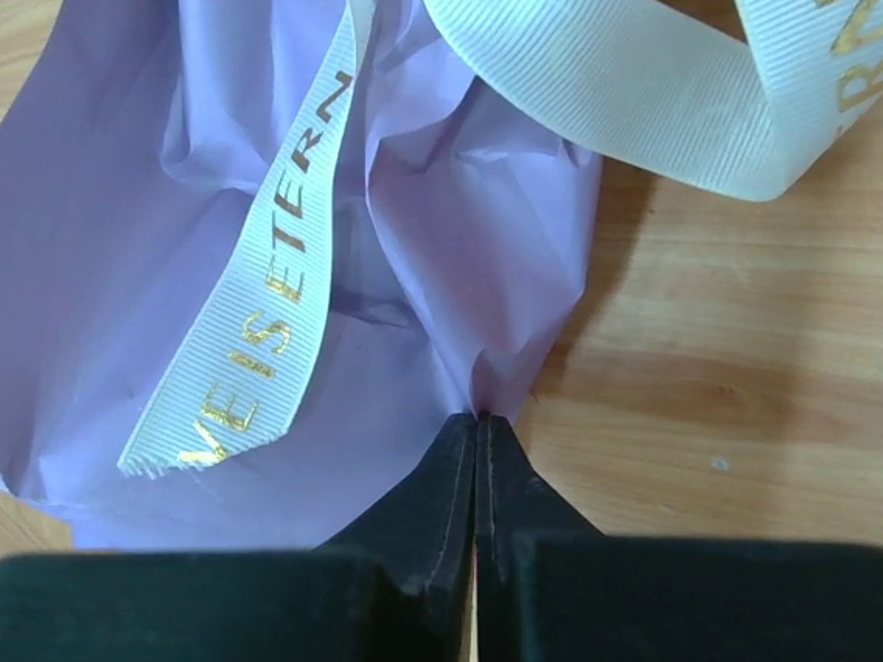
Query: Would the cream ribbed fabric ribbon located at 720,111 remain out ahead of the end effector after it moves 3 centimetres forward?
Result: nope
Query: I need to center on the cream ribbed fabric ribbon located at 720,111. Shift left or right?
Result: Hmm, right.
